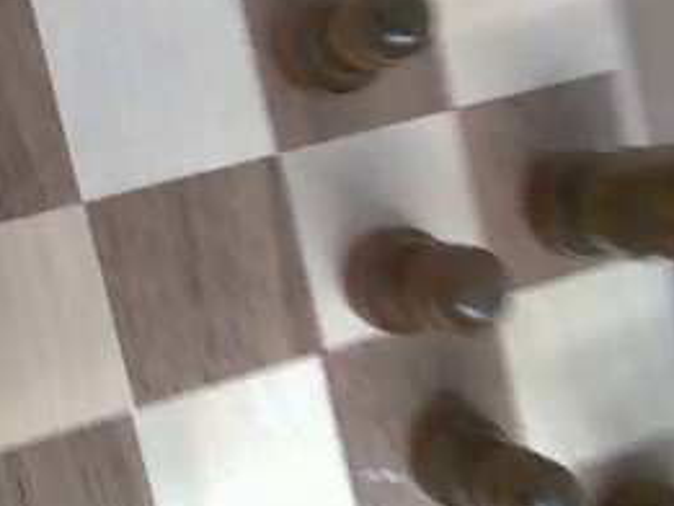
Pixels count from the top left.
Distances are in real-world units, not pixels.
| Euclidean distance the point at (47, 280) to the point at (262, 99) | 41 mm |
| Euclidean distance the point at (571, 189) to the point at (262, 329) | 51 mm |
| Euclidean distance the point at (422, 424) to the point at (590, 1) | 73 mm |
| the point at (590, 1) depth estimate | 170 mm |
